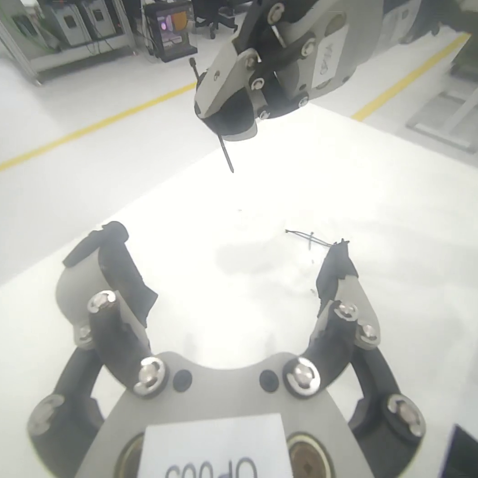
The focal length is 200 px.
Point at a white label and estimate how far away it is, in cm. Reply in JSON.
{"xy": [214, 446], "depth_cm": 4.7}
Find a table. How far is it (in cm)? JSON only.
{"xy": [404, 203], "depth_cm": 42.4}
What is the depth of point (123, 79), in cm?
219.3
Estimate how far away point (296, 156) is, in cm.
51.1
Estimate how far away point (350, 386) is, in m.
0.268
